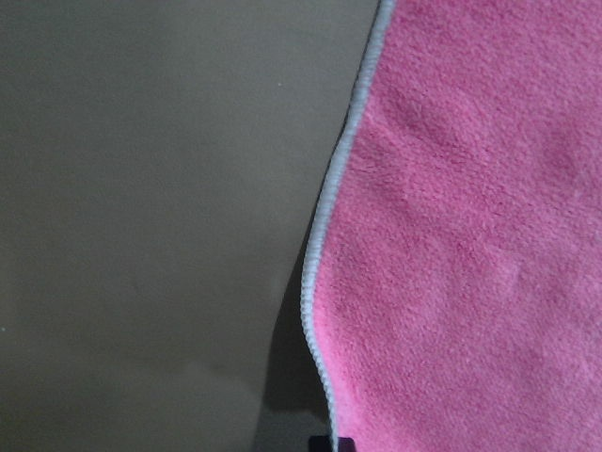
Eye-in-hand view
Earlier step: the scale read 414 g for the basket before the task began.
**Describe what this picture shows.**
A pink, fuzzy cloth with a pale stitched edge lies on a plain dark grey surface, casting a shadow along its edge.

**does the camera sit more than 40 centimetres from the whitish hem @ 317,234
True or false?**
false

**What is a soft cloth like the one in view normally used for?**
It is normally used for wiping, drying or cleaning things.

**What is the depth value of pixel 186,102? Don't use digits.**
seventeen centimetres

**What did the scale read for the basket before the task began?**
The scale read 414 g.

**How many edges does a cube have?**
A cube has 12 edges.

